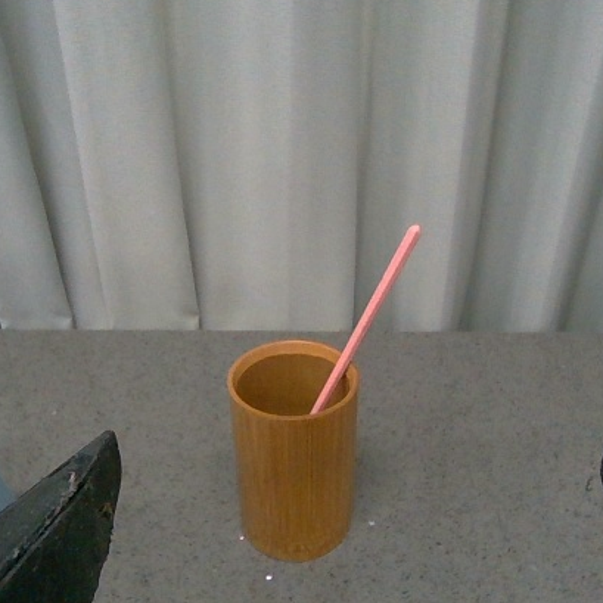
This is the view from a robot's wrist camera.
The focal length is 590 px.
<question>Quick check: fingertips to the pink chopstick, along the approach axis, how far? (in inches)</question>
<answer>9.8</answer>
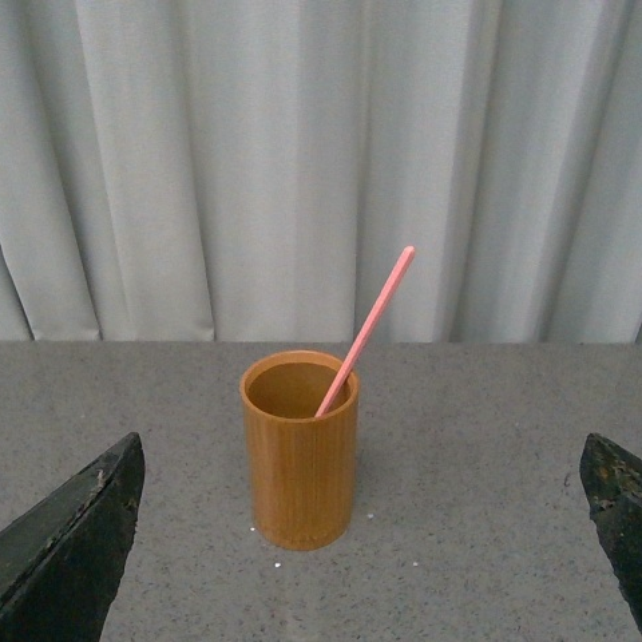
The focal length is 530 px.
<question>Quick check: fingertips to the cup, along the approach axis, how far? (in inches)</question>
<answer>7.3</answer>
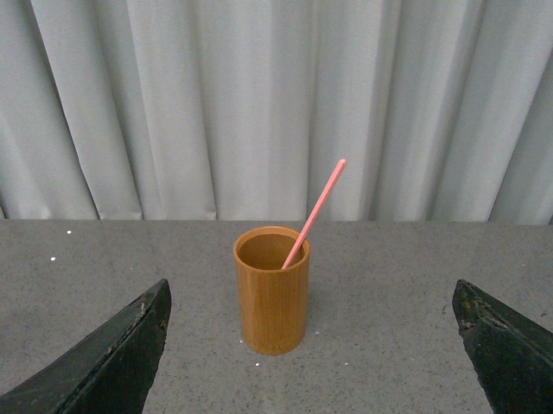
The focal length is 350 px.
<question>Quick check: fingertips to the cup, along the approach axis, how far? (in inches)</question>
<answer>7.3</answer>
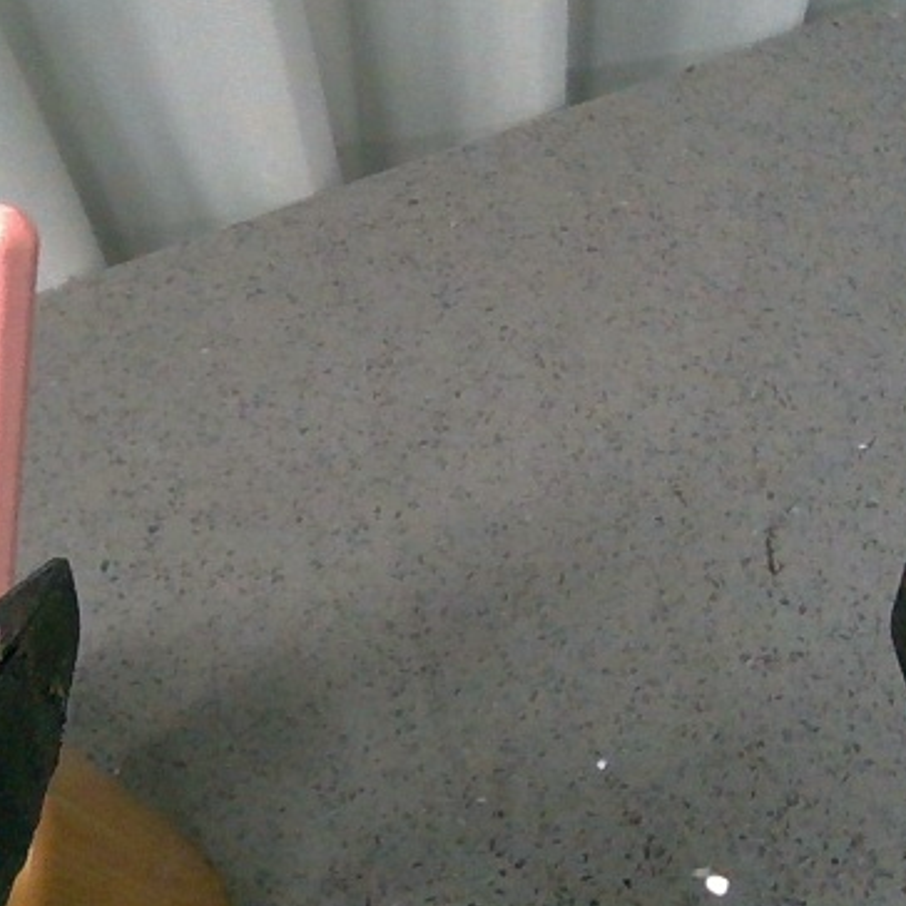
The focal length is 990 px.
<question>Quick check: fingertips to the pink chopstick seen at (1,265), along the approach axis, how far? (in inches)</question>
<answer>1.5</answer>
